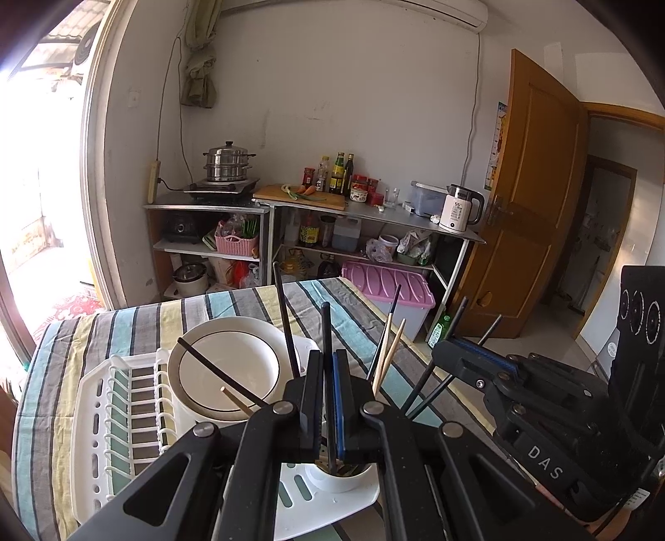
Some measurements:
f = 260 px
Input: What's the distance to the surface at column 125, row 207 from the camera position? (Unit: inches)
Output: 36.3 inches
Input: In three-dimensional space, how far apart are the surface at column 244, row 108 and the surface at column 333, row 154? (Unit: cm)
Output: 65.9 centimetres
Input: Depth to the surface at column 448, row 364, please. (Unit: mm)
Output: 138 millimetres
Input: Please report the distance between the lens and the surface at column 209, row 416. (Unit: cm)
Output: 20.4 centimetres
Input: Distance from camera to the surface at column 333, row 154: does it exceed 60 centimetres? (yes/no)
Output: yes
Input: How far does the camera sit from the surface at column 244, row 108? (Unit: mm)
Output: 1237 millimetres
